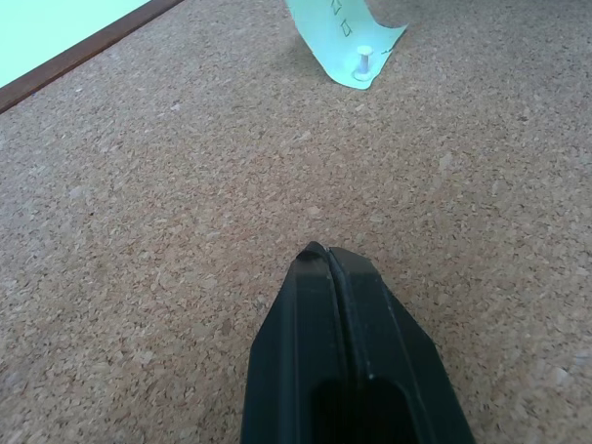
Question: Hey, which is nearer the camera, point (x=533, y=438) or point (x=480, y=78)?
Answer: point (x=533, y=438)

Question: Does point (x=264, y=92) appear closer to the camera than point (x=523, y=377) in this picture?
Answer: no

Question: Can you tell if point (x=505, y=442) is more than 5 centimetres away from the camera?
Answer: yes

